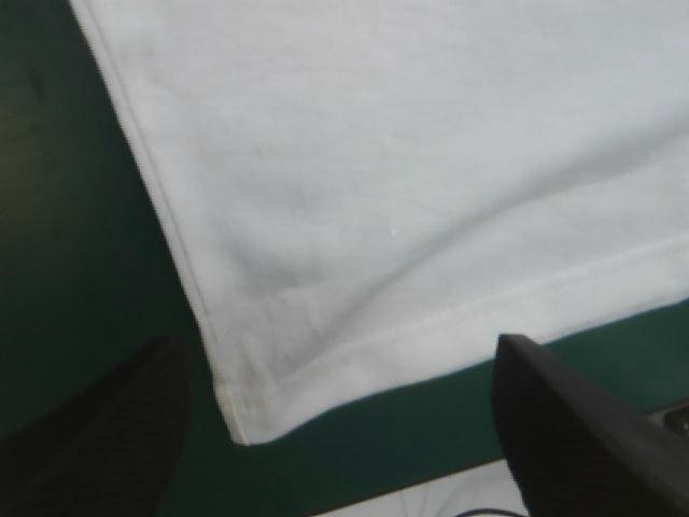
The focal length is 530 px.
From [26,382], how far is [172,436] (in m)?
0.086

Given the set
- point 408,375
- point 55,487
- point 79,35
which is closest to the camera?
point 55,487

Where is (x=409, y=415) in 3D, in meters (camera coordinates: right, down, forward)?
(0.026, 0.068, 0.197)

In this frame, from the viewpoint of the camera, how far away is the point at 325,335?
0.575ft

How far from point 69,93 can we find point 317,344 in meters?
0.103

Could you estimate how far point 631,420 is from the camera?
8.2 centimetres

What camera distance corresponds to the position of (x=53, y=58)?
0.137m

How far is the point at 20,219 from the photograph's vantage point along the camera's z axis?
0.490ft

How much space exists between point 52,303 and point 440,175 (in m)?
0.123

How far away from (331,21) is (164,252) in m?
0.082

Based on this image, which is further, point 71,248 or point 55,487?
point 71,248

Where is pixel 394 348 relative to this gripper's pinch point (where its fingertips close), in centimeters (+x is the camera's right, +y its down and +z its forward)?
(1.7, 0.9, 6.5)

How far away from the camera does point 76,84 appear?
0.460ft

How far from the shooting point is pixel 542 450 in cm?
9.6

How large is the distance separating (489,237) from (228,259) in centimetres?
8.6

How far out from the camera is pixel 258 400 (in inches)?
6.87

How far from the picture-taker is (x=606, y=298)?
19.2 centimetres

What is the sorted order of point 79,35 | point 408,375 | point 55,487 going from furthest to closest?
point 408,375, point 79,35, point 55,487

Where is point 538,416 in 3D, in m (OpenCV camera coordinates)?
(0.036, 0.033, 0.097)

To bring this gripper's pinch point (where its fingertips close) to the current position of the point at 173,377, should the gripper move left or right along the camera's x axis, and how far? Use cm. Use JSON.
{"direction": "left", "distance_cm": 3.5}

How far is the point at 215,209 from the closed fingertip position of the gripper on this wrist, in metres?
0.063

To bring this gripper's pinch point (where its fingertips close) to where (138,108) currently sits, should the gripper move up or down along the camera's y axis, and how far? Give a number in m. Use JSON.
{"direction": "up", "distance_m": 0.065}

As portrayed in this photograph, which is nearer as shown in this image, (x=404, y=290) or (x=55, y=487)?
(x=55, y=487)

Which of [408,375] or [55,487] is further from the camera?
[408,375]

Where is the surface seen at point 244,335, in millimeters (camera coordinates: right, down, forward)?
(-30, 33, 167)

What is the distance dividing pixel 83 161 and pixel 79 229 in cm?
2.0

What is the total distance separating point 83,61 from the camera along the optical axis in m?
0.139
